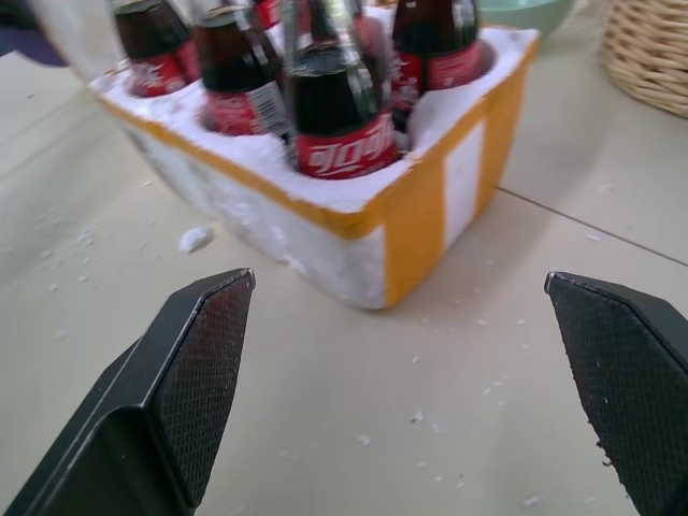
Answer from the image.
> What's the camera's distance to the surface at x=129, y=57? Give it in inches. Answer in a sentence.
The camera is separated from the surface at x=129, y=57 by 10.7 inches.
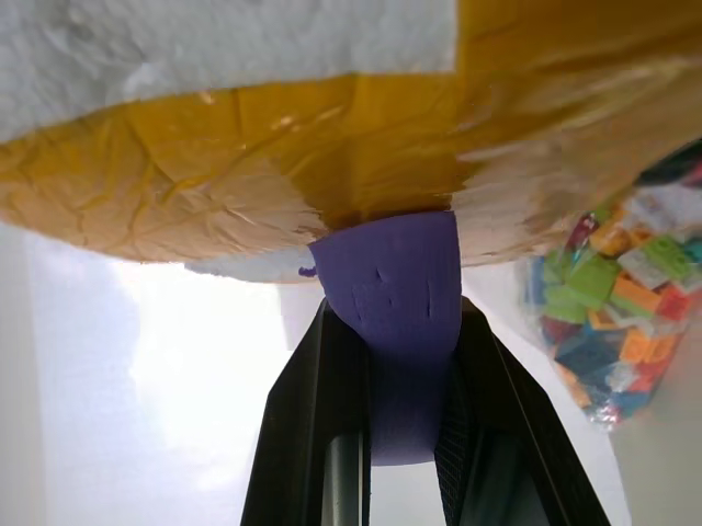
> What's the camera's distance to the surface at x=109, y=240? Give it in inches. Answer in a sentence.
The camera is separated from the surface at x=109, y=240 by 3.3 inches.
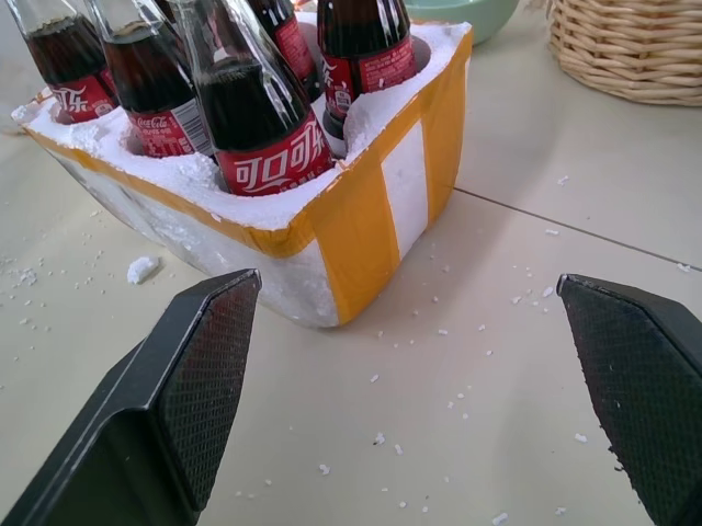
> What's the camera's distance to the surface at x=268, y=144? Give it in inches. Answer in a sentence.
The camera is separated from the surface at x=268, y=144 by 6.8 inches.
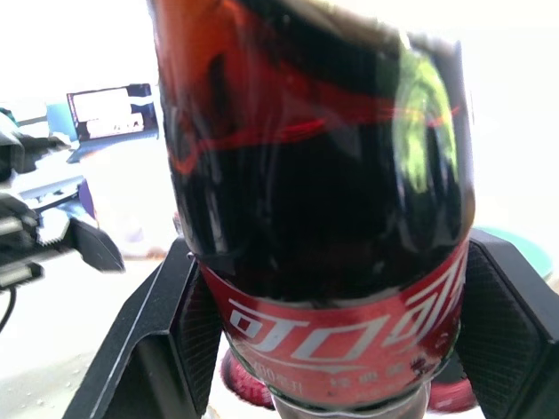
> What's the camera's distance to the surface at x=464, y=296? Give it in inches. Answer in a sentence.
The camera is separated from the surface at x=464, y=296 by 2.8 inches.
